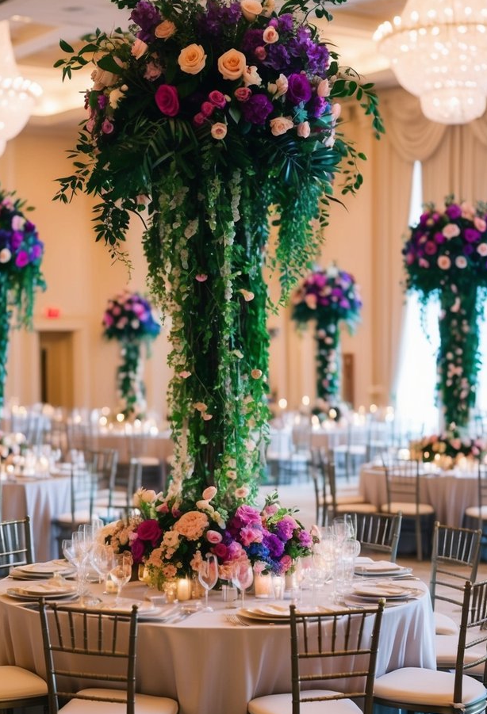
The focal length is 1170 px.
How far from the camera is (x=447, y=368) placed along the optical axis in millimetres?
10777

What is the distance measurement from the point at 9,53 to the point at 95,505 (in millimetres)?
6399

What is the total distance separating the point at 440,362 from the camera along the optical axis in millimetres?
10814

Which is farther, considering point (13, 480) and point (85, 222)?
point (85, 222)

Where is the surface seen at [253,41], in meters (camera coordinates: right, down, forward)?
(0.04, -1.30, 4.84)

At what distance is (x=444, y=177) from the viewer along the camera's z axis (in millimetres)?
16900

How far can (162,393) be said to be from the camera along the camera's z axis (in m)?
20.2

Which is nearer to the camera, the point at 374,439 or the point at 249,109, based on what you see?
the point at 249,109

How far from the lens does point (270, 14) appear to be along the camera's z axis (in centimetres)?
493

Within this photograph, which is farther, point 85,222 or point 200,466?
point 85,222

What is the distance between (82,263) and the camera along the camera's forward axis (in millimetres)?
20140

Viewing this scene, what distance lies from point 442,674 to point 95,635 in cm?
142

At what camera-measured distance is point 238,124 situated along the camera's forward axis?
487 cm

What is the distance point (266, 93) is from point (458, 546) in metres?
2.49

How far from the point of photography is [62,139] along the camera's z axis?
1969 centimetres

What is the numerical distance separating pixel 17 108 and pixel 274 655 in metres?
9.84

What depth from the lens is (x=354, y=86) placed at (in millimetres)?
5034

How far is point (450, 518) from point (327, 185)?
5.48 metres

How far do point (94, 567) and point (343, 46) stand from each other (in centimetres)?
1267

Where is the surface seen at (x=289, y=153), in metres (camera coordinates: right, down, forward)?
(0.19, -0.87, 5.00)

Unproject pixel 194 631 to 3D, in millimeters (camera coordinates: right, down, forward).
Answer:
(-186, 1047, 4456)

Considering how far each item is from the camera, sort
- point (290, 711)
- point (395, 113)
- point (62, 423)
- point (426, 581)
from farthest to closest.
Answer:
point (395, 113) > point (62, 423) > point (426, 581) > point (290, 711)

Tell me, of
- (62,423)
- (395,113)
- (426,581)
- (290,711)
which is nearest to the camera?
(290,711)
